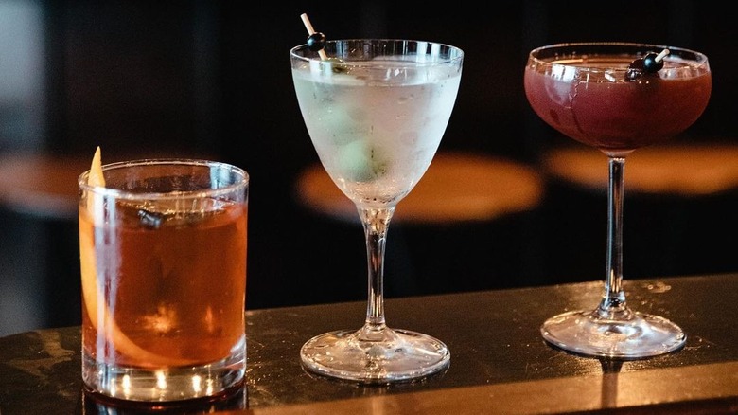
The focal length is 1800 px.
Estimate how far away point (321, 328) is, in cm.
88.0
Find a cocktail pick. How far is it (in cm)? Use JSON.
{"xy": [314, 38], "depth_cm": 82.6}
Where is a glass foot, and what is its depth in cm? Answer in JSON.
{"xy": [374, 355], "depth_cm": 83.1}
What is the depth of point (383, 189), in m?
0.831
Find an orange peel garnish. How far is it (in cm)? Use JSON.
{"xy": [95, 293], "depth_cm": 77.0}
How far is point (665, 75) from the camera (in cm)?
87.0
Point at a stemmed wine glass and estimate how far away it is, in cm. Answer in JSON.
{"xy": [375, 170], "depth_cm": 81.8}
